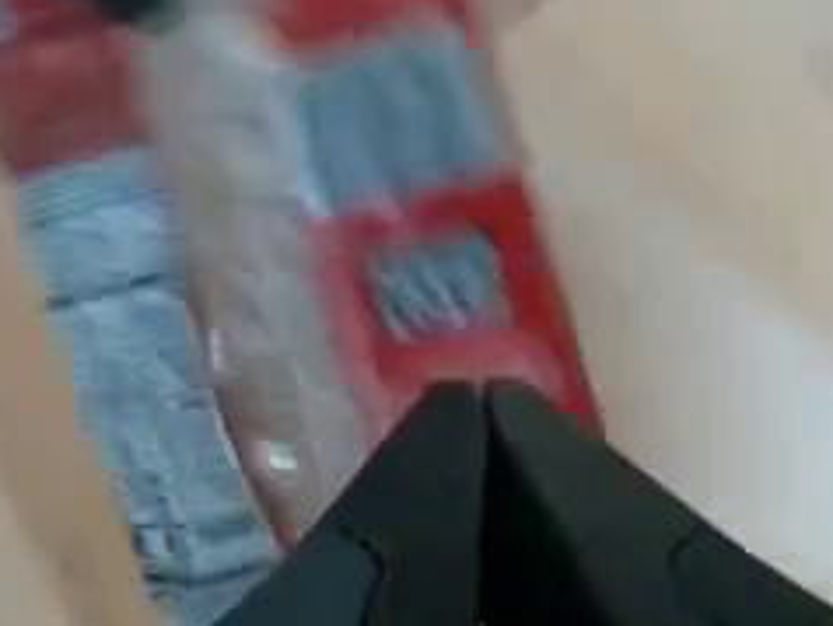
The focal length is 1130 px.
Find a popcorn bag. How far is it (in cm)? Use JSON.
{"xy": [264, 162], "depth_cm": 19.3}
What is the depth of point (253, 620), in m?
0.06
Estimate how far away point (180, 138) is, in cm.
19.6
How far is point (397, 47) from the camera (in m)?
0.19
